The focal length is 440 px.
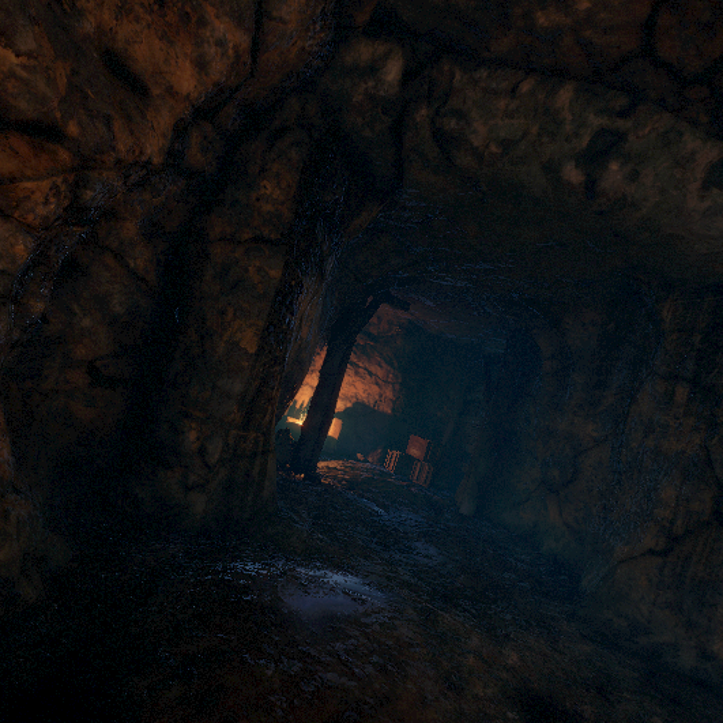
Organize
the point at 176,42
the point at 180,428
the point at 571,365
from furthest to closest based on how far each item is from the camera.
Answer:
the point at 571,365
the point at 180,428
the point at 176,42

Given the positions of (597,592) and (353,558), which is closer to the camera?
(353,558)

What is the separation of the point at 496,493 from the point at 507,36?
9.01 metres

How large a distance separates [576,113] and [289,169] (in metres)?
2.86

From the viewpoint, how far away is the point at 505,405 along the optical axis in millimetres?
10410

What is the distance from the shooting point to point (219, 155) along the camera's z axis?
4432mm

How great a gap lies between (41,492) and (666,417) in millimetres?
7049

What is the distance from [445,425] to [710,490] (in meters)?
9.38

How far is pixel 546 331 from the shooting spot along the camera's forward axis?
8.92m

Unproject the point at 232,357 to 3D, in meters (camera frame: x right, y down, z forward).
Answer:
(-1.32, -0.03, 4.38)

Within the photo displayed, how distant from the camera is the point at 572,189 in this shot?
4933 millimetres

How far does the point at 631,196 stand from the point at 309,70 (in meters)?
3.52

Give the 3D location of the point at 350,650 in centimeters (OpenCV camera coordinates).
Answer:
(-7, 191, 277)

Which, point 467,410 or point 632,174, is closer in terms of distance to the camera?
point 632,174

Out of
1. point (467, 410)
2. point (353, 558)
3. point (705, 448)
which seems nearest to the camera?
point (353, 558)

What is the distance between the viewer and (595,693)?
3.52 metres

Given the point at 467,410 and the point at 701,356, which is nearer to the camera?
the point at 701,356

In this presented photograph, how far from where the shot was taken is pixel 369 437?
13.7 meters

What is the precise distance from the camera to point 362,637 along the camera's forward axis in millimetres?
2983

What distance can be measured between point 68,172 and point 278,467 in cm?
673

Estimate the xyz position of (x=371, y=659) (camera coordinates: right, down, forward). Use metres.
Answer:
(0.06, 1.95, 2.74)

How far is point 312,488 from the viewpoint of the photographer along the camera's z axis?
283 inches

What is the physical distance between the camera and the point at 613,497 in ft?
22.1
